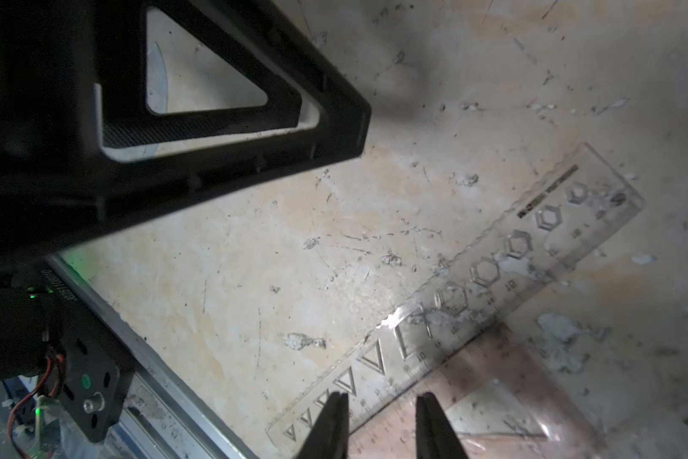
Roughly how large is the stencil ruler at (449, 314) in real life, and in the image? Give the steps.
True size ~ 20.5 cm
Opposite edges: (283, 456), (615, 173)
Size in pixels = sqrt((615 - 283)**2 + (456 - 173)**2) = 436 px
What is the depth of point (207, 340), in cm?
18.1
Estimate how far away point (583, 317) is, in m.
0.110
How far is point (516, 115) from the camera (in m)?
0.115
